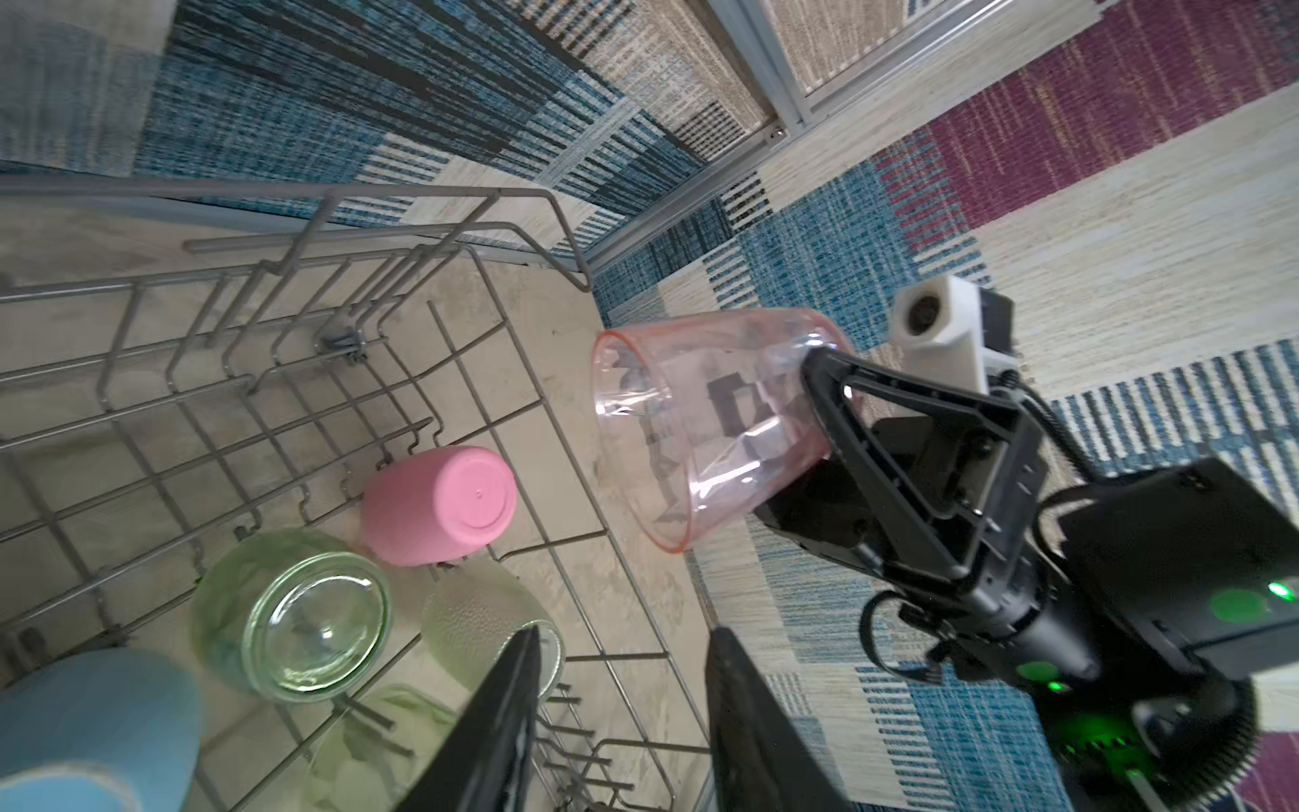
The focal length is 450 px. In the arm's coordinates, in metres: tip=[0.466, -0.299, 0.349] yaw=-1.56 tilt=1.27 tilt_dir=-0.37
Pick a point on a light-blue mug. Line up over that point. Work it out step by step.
Light-blue mug: at (101, 723)
Spot straight below the gripper: (264, 705)
Gap right in the image ≈ -0.051 m
Gap up in the image ≈ -0.007 m
Image right, in the arm's axes = (cos(yaw), sin(yaw)) = (cos(-1.56), sin(-1.56)) = (0.011, -1.000)
Image up, in the arm's axes = (-sin(yaw), cos(yaw)) = (1.000, 0.011)
Move = gap right × image right + gap up × image up = -0.051 × (0.011, -1.000) + (-0.007) × (1.000, 0.011) = (-0.008, 0.051) m
New position = tip + move = (0.466, -0.299) + (-0.008, 0.051) = (0.458, -0.248) m
Distance to move = √((-0.008)² + 0.051²) = 0.052 m
Lined up before the move (within 0.02 m)? 0.052 ≥ 0.02, so no
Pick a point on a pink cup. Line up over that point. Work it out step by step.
Pink cup: at (440, 500)
Spot straight below the gripper: (264, 705)
Gap right in the image ≈ 0.048 m
Gap up in the image ≈ 0.098 m
Image right, in the arm's axes = (cos(yaw), sin(yaw)) = (cos(-1.56), sin(-1.56)) = (0.011, -1.000)
Image up, in the arm's axes = (-sin(yaw), cos(yaw)) = (1.000, 0.011)
Move = gap right × image right + gap up × image up = 0.048 × (0.011, -1.000) + 0.098 × (1.000, 0.011) = (0.099, -0.047) m
New position = tip + move = (0.466, -0.299) + (0.099, -0.047) = (0.565, -0.346) m
Distance to move = √(0.099² + (-0.047)²) = 0.110 m
Lined up before the move (within 0.02 m)? 0.110 ≥ 0.02, so no
